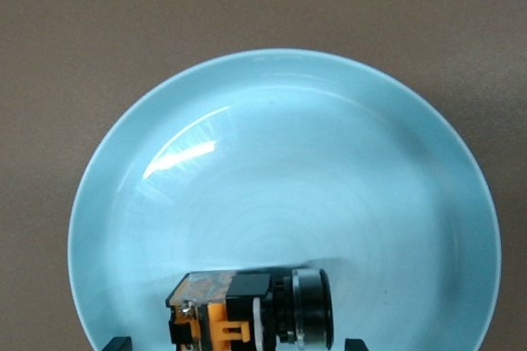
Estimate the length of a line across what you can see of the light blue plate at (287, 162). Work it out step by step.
Real span ≈ 18.2 cm
Edge pixels: (68, 245), (500, 245)
Apparent span = 500 − 68 = 432 px
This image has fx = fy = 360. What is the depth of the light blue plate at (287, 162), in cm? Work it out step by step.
Distance = focal length × real span / apparent span = 360 × 18.2 / 432 = 15.2 cm
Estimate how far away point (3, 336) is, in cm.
19.5
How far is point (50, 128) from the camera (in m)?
0.170
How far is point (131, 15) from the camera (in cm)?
15.7
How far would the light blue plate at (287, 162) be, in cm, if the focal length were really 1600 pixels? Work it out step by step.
Distance = focal length × real span / apparent span = 1600 × 18.2 / 432 = 67.4 cm
